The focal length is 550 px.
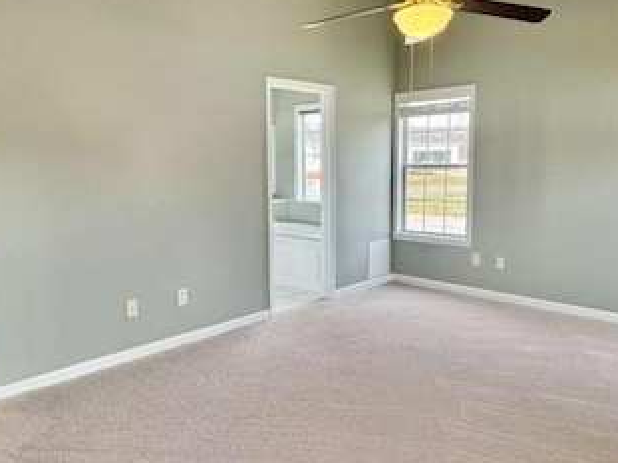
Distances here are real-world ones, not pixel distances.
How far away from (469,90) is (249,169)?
239 centimetres

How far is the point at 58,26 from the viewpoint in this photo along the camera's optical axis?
10.8ft

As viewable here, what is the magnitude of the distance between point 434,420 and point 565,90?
10.6 feet

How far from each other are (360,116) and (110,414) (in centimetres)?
366

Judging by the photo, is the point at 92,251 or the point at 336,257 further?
the point at 336,257

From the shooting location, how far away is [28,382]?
335 cm

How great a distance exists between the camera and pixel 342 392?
3.39m

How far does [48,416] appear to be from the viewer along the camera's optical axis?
3.03 meters

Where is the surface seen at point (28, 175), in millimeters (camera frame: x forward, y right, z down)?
(3250, -1697, -336)

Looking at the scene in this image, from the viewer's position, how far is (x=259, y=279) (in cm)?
470

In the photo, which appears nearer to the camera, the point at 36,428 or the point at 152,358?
the point at 36,428

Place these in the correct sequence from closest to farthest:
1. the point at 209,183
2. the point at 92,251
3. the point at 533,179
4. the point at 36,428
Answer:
1. the point at 36,428
2. the point at 92,251
3. the point at 209,183
4. the point at 533,179

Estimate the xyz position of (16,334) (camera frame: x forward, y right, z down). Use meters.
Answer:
(3.28, -1.78, 0.63)

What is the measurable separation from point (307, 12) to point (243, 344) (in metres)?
2.87

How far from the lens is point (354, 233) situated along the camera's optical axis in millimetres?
5644

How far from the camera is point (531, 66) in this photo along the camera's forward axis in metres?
4.95

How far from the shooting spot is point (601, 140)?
15.3 ft

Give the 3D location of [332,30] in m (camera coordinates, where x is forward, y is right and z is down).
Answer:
(5.05, 0.21, -1.85)

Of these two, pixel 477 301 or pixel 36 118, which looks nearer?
pixel 36 118

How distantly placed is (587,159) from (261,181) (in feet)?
9.15

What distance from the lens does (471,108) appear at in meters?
5.37

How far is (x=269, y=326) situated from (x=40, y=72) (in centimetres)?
258

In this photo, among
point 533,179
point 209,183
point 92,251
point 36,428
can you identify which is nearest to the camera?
point 36,428
